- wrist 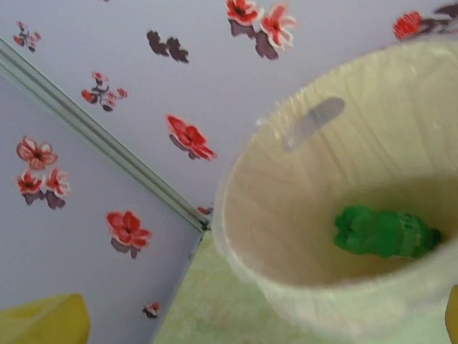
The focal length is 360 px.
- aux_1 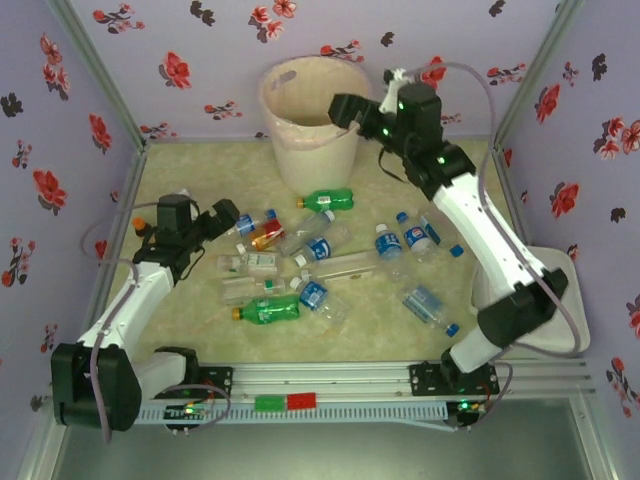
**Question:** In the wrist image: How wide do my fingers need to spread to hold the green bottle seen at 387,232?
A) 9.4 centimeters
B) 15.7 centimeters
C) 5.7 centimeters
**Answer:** C) 5.7 centimeters

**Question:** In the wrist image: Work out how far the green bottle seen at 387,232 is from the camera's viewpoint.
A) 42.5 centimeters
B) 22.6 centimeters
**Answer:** A) 42.5 centimeters

